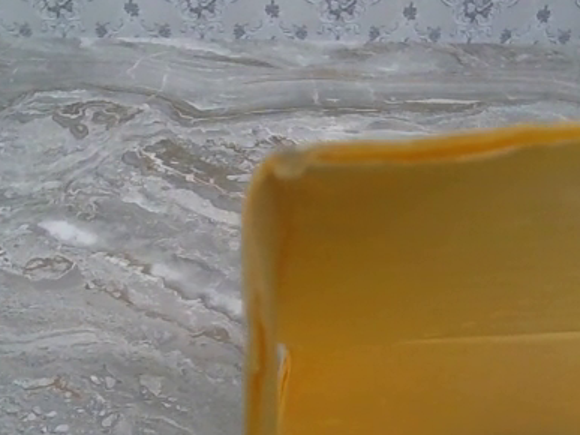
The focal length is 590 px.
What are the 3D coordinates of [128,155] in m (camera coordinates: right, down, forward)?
(-0.093, -0.035, 0.339)

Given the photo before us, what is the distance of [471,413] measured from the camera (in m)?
0.128

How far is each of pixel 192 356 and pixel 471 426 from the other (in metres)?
0.120

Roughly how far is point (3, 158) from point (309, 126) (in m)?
0.182

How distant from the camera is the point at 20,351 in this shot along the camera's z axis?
220 millimetres

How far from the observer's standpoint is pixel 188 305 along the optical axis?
9.69 inches

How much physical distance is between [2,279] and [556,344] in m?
0.226

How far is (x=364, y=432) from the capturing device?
0.428 ft

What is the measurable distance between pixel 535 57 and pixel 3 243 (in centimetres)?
41.9

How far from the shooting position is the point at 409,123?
0.388 meters

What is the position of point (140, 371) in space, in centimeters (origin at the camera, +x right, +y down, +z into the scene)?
(-5.7, 5.8, 21.6)

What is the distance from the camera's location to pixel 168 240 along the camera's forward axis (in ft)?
0.916

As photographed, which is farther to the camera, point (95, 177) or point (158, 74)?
point (158, 74)

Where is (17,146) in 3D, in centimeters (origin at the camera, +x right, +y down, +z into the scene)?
(-16.0, -4.2, 34.2)

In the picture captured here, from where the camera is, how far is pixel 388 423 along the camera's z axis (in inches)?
5.05

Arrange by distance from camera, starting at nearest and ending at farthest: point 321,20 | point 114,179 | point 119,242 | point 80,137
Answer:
1. point 119,242
2. point 114,179
3. point 80,137
4. point 321,20

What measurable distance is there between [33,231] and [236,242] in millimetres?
99

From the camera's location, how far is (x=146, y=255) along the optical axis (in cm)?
27.0

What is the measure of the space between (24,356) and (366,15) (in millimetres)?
403

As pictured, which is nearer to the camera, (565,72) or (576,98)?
(576,98)

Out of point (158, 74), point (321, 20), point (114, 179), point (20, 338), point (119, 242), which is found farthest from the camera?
point (321, 20)

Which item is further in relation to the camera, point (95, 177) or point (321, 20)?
point (321, 20)

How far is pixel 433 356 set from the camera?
0.107 meters
